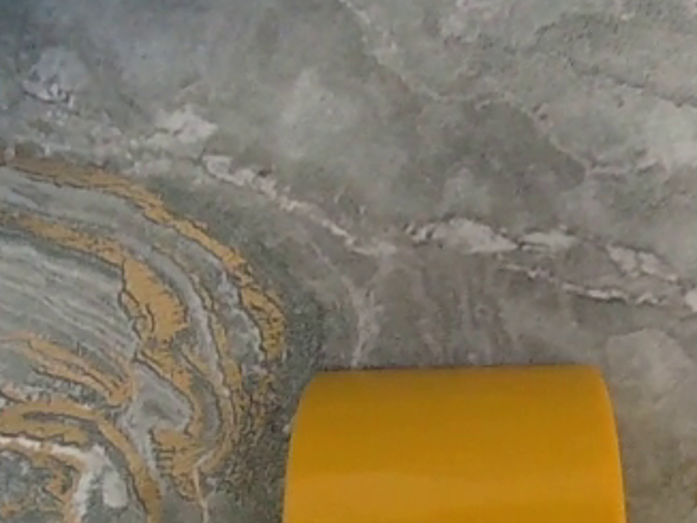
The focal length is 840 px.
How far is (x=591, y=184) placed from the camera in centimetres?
8.6

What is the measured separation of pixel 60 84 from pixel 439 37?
4.2 cm

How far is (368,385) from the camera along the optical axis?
8.7 centimetres

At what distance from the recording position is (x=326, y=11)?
0.090m

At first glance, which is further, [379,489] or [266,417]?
[266,417]

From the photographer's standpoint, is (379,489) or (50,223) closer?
(379,489)

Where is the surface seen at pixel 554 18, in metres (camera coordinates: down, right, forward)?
(-0.025, 0.021, 0.085)

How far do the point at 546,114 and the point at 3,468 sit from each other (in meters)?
0.075

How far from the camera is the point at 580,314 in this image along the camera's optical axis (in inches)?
3.46

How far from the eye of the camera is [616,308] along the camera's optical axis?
0.286 feet

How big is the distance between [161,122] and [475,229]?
0.119 feet

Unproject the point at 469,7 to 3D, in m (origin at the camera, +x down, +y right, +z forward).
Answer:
(-0.026, 0.013, 0.087)

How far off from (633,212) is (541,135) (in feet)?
0.042

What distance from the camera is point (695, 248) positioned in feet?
0.279

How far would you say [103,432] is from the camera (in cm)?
10.0

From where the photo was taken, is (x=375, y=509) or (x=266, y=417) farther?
(x=266, y=417)

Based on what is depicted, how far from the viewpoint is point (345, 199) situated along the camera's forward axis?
0.092 metres

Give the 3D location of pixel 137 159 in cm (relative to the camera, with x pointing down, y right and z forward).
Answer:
(-1.1, -2.3, 9.6)

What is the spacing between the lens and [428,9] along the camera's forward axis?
0.088m

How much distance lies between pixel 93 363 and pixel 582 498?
5.7 cm
